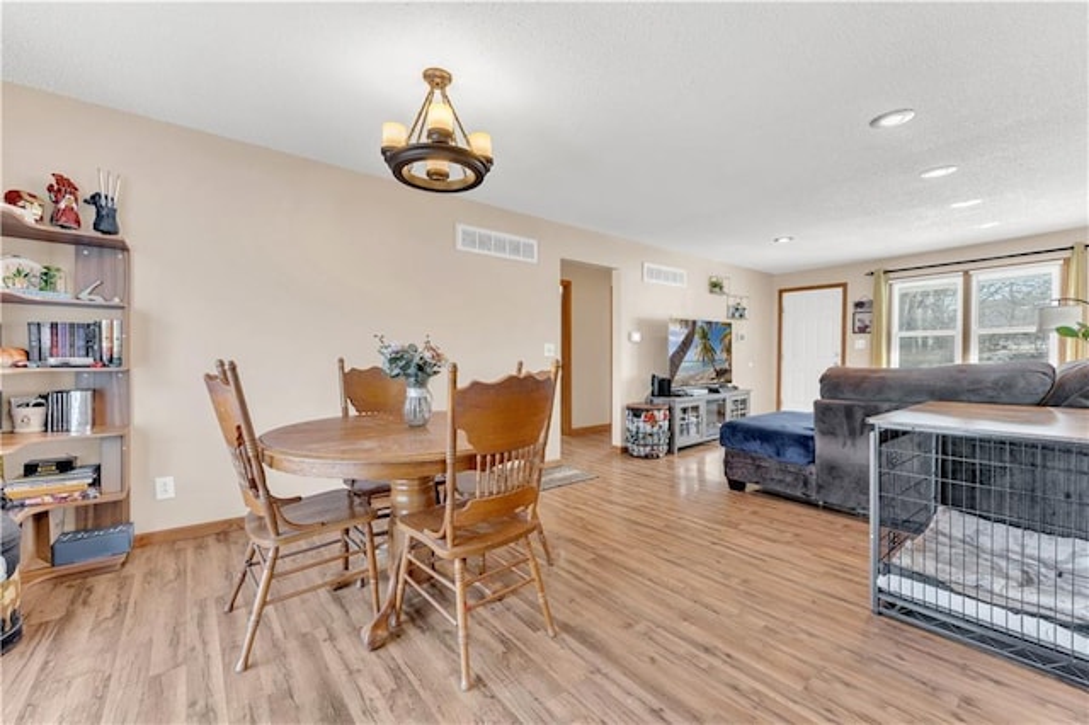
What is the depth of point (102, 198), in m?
2.307
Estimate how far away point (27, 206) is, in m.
2.092
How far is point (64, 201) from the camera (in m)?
2.207
